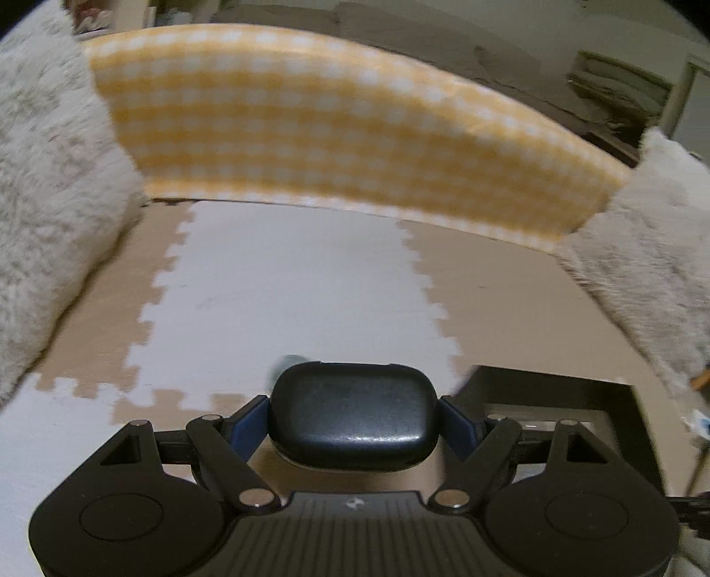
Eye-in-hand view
<question>What's the depth of the black rounded case at (351, 413) in this frame? Tell me briefly.</question>
<answer>13.0 cm from the camera.</answer>
<question>camera to the spot at pixel (468, 305) distance pls
Tell me briefly.</question>
<answer>Roughly 36.2 cm.</answer>
<question>For this image, determine the depth of the spot at pixel (283, 80). Tell me briefly.</question>
<answer>Estimated at 27.6 cm.</answer>
<question>Give the depth of the spot at pixel (492, 425) relative to the camera. Tell me briefly.</question>
<answer>I'd estimate 10.5 cm.</answer>
